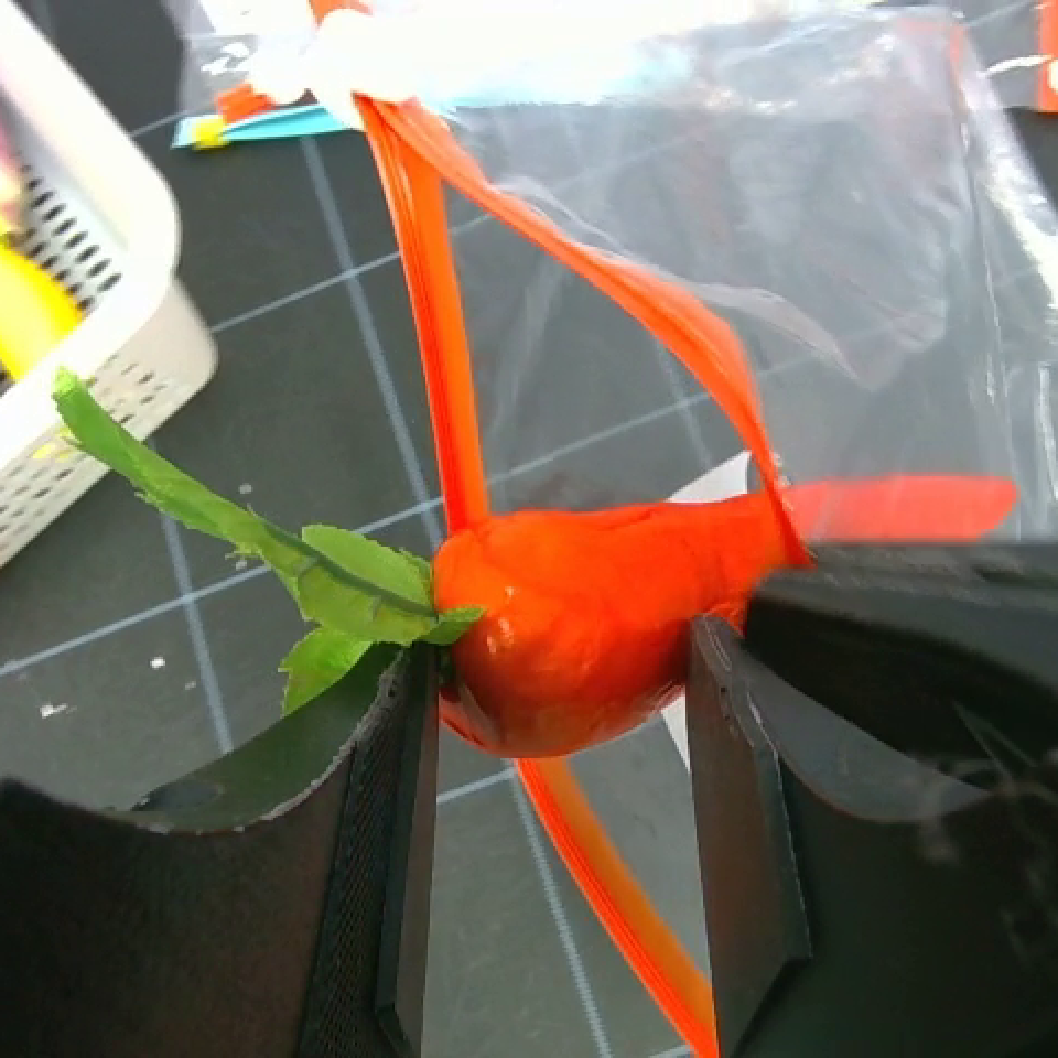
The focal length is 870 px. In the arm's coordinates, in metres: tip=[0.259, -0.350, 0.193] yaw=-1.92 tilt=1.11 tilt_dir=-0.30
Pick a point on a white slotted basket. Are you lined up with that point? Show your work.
White slotted basket: pixel (60, 474)
Spot straight below the gripper: (571, 639)
Error right in the picture ≈ -0.213 m
Error up in the picture ≈ 0.081 m
Picture right, in the arm's axes = (cos(yaw), sin(yaw)) = (cos(-1.92), sin(-1.92)) = (-0.342, -0.940)
Picture up, in the arm's axes = (-sin(yaw), cos(yaw)) = (0.940, -0.342)
Move = error right · picture right + error up · picture up = -0.213 · (-0.342, -0.940) + 0.081 · (0.940, -0.342) = (0.149, 0.173) m
Target = tip + move = (0.259, -0.350) + (0.149, 0.173) = (0.408, -0.177) m
Distance to move = √(0.149² + 0.173²) = 0.228 m
Lined up (within 0.02 m)? 0.228 ≥ 0.02, so no
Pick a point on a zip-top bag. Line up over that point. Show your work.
Zip-top bag: pixel (898, 265)
Spot straight below the gripper: (571, 639)
Error right in the picture ≈ 0.108 m
Error up in the picture ≈ 0.162 m
Picture right, in the arm's axes = (cos(yaw), sin(yaw)) = (cos(-1.92), sin(-1.92)) = (-0.342, -0.940)
Picture up, in the arm's axes = (-sin(yaw), cos(yaw)) = (0.940, -0.342)
Move = error right · picture right + error up · picture up = 0.108 · (-0.342, -0.940) + 0.162 · (0.940, -0.342) = (0.115, -0.157) m
Target = tip + move = (0.259, -0.350) + (0.115, -0.157) = (0.374, -0.507) m
Distance to move = √(0.115² + (-0.157)²) = 0.195 m
Lined up already (within 0.02 m)? 0.195 ≥ 0.02, so no
